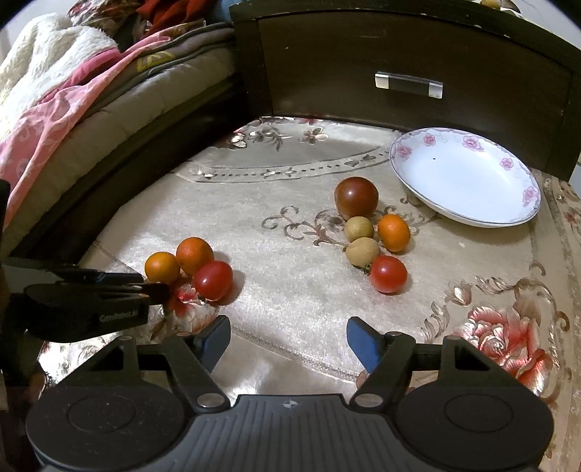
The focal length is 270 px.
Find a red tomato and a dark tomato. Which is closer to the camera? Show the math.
Red tomato: pixel (388, 274), depth ~ 18.9 cm
Dark tomato: pixel (356, 194), depth ~ 23.1 cm
Comparison: 18.9 < 23.1
Closer: red tomato
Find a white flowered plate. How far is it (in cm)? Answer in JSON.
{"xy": [464, 176], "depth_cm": 26.6}
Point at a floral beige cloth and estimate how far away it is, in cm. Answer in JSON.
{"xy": [257, 194], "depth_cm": 30.1}
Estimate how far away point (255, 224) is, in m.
0.270
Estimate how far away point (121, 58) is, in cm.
25.5
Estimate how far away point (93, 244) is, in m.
0.261
